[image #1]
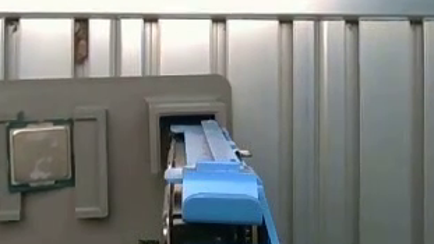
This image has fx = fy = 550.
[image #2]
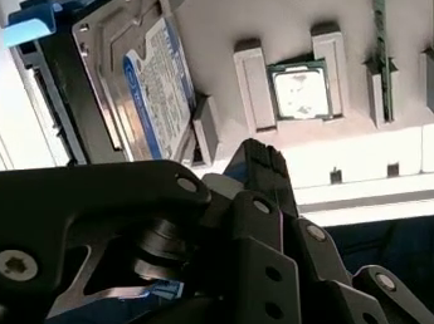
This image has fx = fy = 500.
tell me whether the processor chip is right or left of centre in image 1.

Left

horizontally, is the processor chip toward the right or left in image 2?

Right

